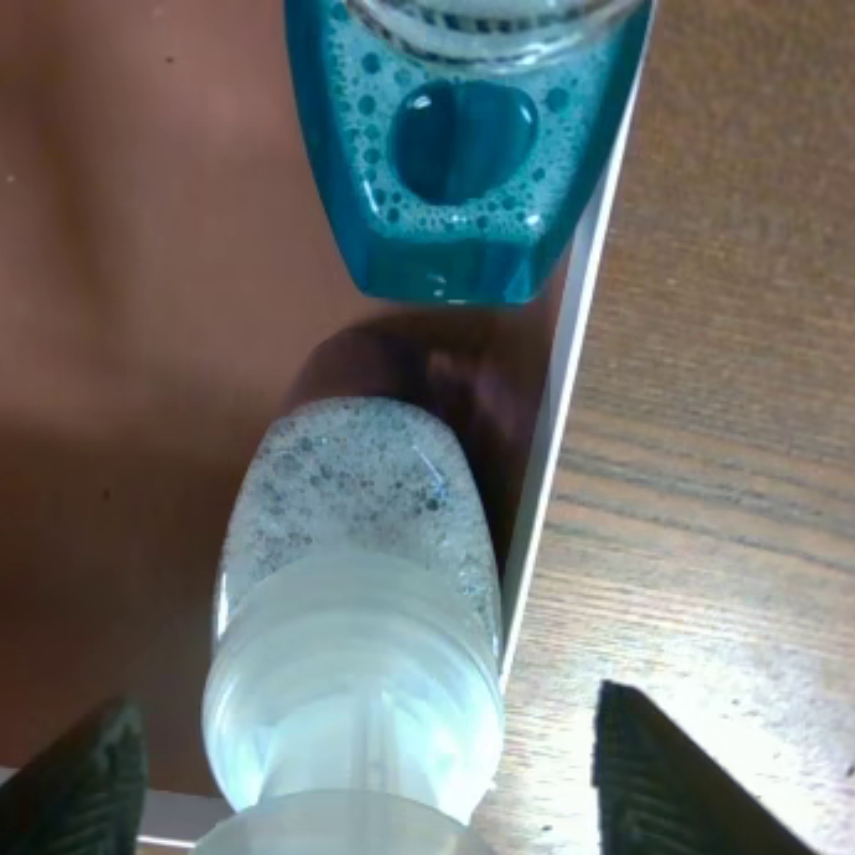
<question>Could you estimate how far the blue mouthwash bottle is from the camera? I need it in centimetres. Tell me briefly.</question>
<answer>The blue mouthwash bottle sits 7.7 cm from the camera.</answer>
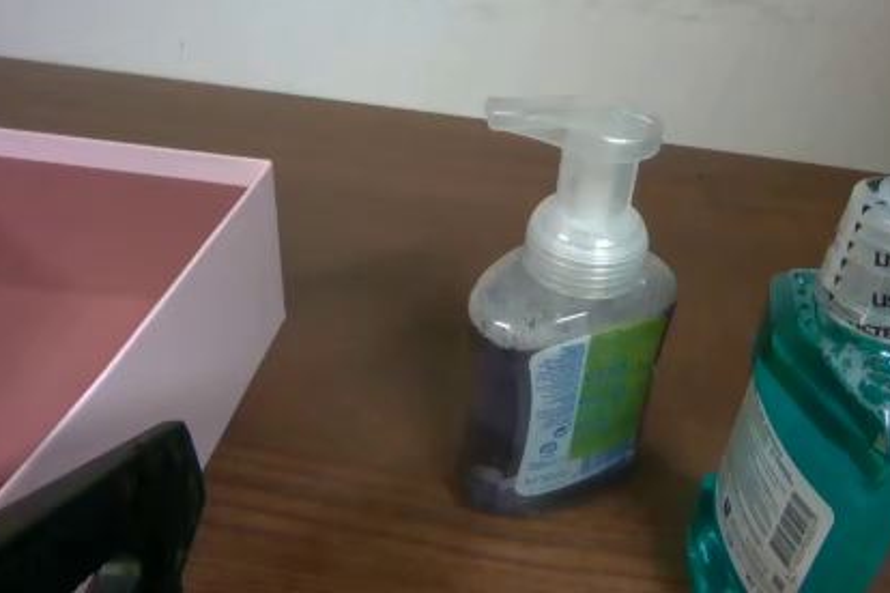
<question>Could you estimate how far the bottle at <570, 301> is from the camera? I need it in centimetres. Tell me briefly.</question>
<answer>The bottle at <570, 301> sits 23.2 cm from the camera.</answer>
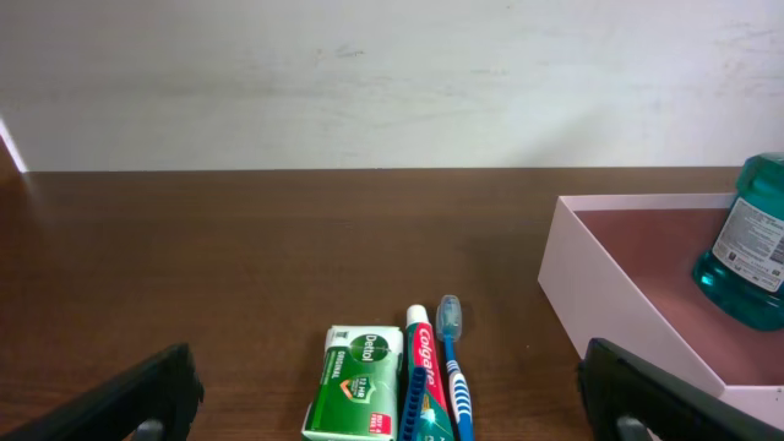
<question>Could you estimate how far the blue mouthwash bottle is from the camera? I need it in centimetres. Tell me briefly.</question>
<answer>The blue mouthwash bottle sits 32.8 cm from the camera.</answer>
